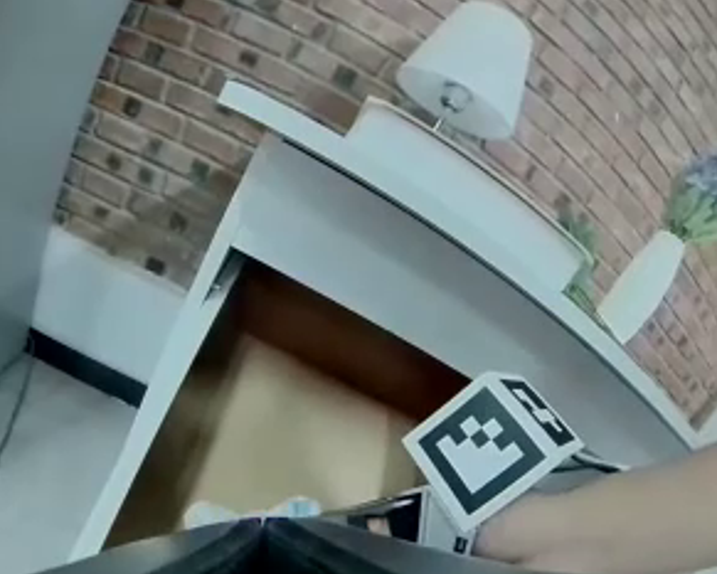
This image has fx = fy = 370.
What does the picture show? A tilted view of white furniture with an open compartment, a lamp and a flower vase on top, and a hand holding a device with a black-and-white marker cube.
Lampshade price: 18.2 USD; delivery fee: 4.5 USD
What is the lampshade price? 18.2 USD
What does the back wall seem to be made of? It seems to be made of brick.
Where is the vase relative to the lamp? The vase is to the right of the lamp, on the same piece of furniture.
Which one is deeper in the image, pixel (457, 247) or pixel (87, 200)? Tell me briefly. Of the two, pixel (87, 200) and pixel (457, 247), the farther is pixel (87, 200).
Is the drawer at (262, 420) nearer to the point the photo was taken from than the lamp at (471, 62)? Yes.
